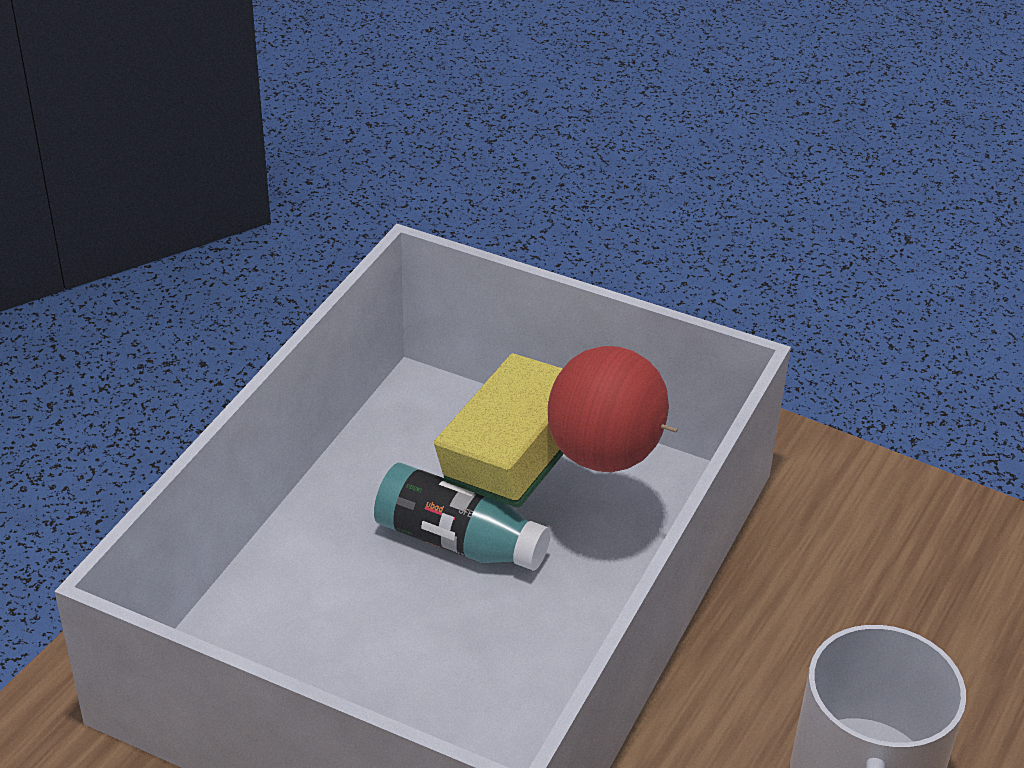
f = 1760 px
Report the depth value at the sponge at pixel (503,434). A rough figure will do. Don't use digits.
One hundred fourteen centimetres
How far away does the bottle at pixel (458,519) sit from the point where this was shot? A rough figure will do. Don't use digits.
One hundred fifteen centimetres
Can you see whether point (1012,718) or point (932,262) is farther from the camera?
Point (932,262)
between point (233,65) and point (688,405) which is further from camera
Point (233,65)
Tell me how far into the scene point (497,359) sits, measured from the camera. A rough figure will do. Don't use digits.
One hundred twenty-nine centimetres
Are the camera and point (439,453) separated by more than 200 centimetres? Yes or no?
No
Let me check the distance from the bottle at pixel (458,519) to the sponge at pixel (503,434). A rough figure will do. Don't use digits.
Six centimetres
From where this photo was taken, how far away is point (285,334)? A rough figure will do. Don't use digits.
Two hundred fifty-six centimetres
